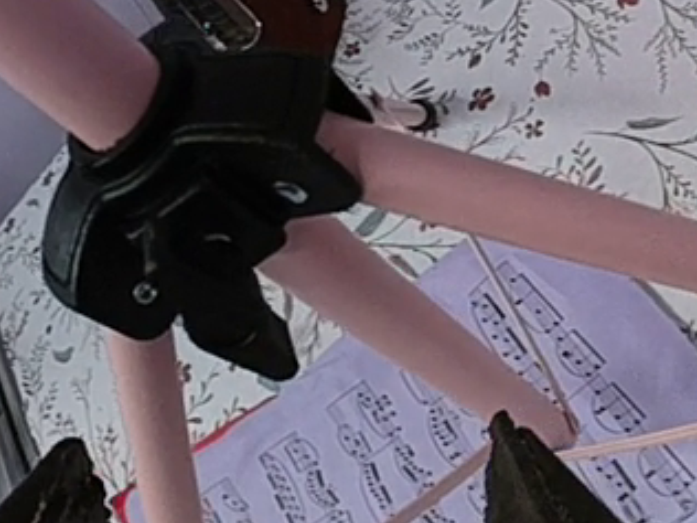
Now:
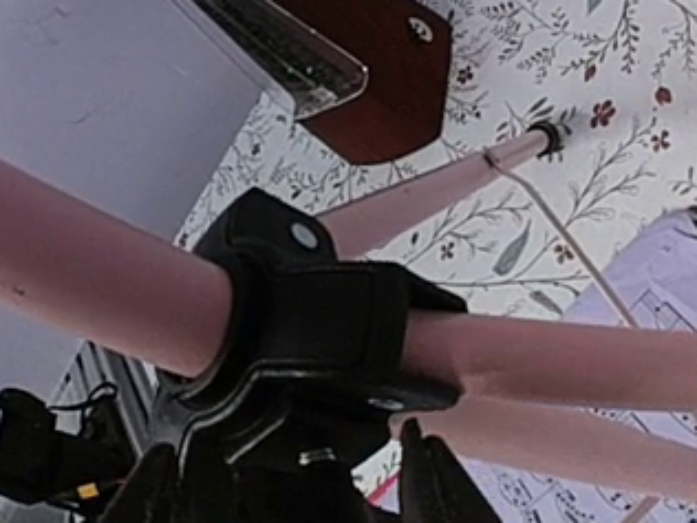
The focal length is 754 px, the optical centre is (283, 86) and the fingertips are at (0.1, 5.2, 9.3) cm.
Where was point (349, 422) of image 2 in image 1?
[251, 212]
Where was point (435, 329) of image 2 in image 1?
[340, 128]
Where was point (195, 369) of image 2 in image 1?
[113, 135]
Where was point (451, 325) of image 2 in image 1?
[360, 132]
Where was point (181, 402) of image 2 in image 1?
[92, 174]
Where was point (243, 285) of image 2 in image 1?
[171, 67]
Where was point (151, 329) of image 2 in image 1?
[80, 81]
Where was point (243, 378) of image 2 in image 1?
[163, 144]
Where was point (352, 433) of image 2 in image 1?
[252, 223]
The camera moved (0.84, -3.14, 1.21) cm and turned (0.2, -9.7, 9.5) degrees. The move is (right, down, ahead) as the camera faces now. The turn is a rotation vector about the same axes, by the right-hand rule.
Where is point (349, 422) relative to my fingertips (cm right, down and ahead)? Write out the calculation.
In image 1: (251, 212)
Lens distortion: too large to triangulate
Depth: about 10.3 cm
Right of the camera: about 1.0 cm
Down from the camera: about 4.9 cm
Offset = (right, down, depth) - fingertips = (1.0, 4.9, 10.3) - (0.1, 5.2, 9.3) = (0.9, -0.3, 1.0) cm
Between the fingers? maybe
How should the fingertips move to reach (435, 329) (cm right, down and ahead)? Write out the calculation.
In image 1: (340, 128)
Lens distortion: noticeable, but triangulation still works here
Corrected for the turn = (340, 128) rotated by (-0.2, 9.7, -9.5) degrees = (477, 111)
Disparity in y = 111 - 329 = -218 px
Pixels from centre = 111 - 86 = 25 px
Depth = (focal length * move down - pixels from centre * move ahead) / disparity = (754 * (-3.14) - 25 * 1.21) / (-218) = (-2367.56 - 30.25) / (-218) = -2397.81 / (-218) = 11.0 cm
Right of the camera: about 2.3 cm
Down from the camera: about 3.7 cm
Offset = (right, down, depth) - fingertips = (2.3, 3.7, 11.0) - (0.1, 5.2, 9.3) = (2.2, -1.5, 1.7) cm
Between the fingers? no
